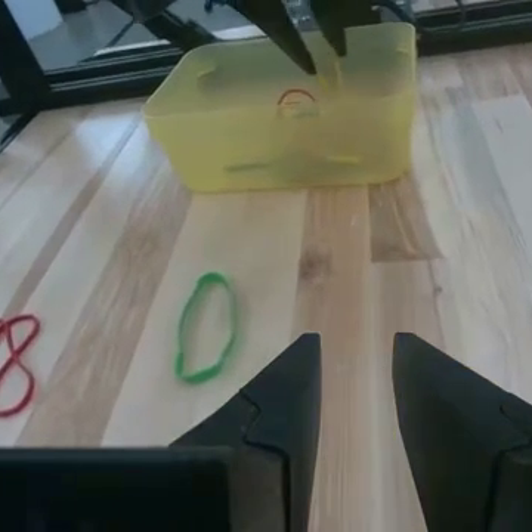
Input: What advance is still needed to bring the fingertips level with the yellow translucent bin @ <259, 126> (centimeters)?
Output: approx. 23 cm
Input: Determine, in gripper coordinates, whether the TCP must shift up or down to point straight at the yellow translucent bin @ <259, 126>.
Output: up
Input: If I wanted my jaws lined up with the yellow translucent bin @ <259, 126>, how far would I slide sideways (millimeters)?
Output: left: 46 mm
